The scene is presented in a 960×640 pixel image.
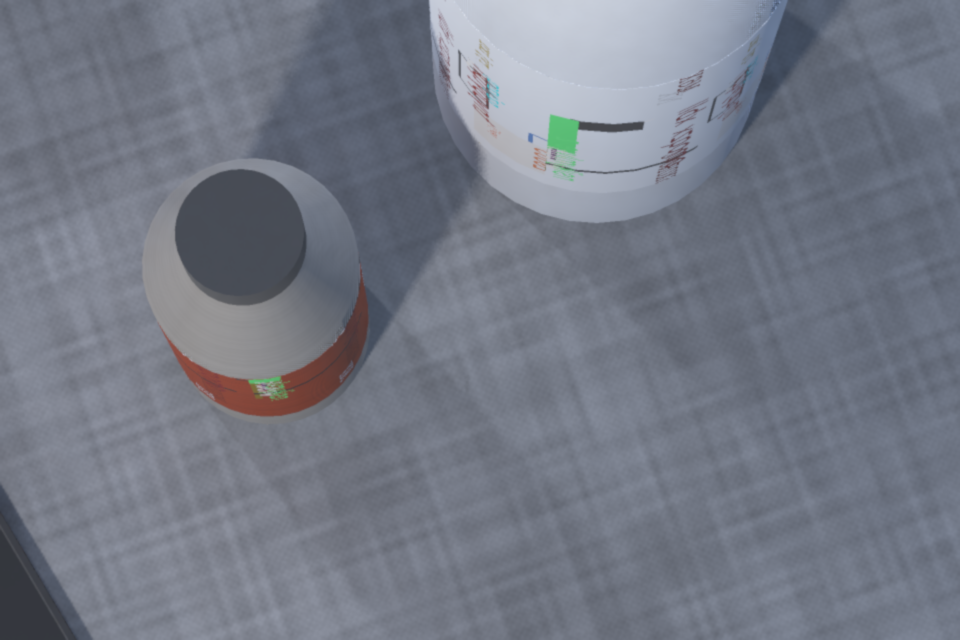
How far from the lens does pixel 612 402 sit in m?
0.95

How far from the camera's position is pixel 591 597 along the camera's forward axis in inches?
37.01

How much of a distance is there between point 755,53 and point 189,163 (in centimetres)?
19.1

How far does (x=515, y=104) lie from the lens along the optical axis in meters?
0.85

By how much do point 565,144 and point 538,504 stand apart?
120 mm

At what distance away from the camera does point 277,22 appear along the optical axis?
38.05 inches

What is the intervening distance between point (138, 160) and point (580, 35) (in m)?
0.23

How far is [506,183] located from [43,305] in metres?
0.13

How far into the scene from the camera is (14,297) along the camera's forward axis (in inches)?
37.54

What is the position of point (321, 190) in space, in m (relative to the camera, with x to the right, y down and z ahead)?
(-0.038, -0.031, 0.862)

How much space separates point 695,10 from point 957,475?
242 millimetres

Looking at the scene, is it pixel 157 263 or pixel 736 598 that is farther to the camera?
pixel 736 598

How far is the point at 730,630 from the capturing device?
3.080 feet

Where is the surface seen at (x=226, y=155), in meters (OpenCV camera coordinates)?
(-0.069, -0.045, 0.960)

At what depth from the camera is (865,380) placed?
3.117ft

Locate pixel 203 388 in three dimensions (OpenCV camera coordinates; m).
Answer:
(-0.072, 0.018, 0.920)

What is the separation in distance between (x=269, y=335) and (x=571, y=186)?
0.348ft

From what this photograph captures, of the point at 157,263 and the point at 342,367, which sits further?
the point at 342,367

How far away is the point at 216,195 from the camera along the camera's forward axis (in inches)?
32.41

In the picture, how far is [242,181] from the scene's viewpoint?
824 mm
